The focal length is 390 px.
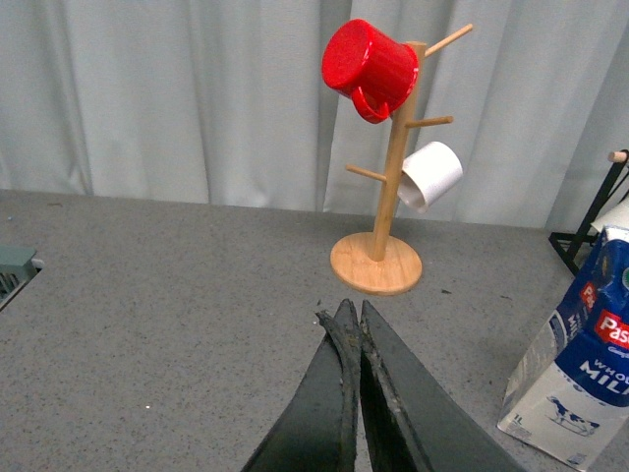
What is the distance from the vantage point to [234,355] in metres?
0.421

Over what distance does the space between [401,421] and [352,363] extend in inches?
0.55

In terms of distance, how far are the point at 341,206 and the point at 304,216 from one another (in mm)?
67

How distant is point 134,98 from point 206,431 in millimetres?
482

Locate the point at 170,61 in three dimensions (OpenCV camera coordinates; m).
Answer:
(-0.203, -0.256, 0.554)

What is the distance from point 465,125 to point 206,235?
0.420m

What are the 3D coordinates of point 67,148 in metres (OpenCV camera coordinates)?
(-0.408, -0.154, 0.646)

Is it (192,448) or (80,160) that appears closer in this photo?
(192,448)

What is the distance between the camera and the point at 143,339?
1.412 ft

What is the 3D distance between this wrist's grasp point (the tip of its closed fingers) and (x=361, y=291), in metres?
0.421

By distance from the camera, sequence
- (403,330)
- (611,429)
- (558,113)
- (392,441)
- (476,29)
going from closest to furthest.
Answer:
(392,441), (611,429), (403,330), (476,29), (558,113)

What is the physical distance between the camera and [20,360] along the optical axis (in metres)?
0.398

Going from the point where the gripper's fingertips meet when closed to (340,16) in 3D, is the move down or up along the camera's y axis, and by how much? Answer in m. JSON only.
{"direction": "up", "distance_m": 0.324}

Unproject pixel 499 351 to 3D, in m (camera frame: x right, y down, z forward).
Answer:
(0.215, 0.127, 0.450)

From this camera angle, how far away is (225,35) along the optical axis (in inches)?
21.31

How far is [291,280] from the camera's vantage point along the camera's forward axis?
0.526 metres

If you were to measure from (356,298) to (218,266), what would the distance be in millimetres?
192

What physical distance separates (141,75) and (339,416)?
2.049 feet

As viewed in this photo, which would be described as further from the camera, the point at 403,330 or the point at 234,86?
the point at 234,86

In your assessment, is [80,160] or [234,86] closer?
[234,86]

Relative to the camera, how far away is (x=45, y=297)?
0.473 meters

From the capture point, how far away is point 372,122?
382 mm

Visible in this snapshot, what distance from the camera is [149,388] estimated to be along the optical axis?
0.381 m

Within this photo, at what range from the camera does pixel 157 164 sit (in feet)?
2.109

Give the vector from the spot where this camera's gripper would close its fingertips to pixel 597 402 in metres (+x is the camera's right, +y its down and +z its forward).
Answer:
(0.196, 0.099, 0.181)

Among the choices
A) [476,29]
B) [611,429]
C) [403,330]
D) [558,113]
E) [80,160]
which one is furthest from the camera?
[80,160]

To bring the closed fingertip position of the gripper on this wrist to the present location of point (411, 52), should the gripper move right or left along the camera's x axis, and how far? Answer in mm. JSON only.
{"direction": "right", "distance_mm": 86}
